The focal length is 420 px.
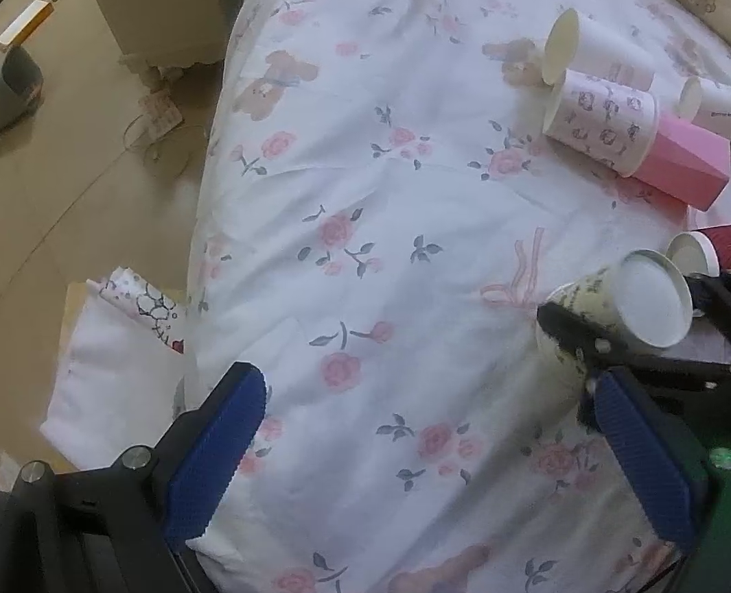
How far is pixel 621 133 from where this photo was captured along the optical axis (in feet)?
0.76

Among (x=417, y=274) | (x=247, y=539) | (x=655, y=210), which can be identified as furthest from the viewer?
(x=655, y=210)

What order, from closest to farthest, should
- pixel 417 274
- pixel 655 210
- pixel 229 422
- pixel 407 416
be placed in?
1. pixel 229 422
2. pixel 407 416
3. pixel 417 274
4. pixel 655 210

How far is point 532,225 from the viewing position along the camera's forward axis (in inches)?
10.21

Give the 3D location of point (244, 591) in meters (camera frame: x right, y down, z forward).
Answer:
(-0.067, 0.150, 0.170)

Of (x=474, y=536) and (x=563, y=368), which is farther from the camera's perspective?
(x=563, y=368)

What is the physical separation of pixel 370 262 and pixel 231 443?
155 mm

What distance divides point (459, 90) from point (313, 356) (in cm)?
22.7

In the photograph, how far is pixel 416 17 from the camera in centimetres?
30.5

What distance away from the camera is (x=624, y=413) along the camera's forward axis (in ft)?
0.29

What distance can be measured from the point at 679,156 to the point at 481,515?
271mm

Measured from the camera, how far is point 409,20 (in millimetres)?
303

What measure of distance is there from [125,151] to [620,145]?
3.295 feet

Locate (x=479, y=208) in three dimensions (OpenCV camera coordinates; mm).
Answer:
(73, -57, 262)

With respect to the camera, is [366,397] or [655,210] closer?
[366,397]

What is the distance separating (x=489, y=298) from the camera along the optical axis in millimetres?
242

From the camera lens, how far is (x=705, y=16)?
1.056 feet

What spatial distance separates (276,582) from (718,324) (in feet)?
0.87

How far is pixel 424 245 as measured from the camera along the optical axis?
24.8 centimetres

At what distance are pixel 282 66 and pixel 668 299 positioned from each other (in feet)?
0.96

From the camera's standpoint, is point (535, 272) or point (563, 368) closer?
point (563, 368)

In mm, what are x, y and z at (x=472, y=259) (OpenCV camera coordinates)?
(64, -22, 249)

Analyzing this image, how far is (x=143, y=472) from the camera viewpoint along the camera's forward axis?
7.2cm
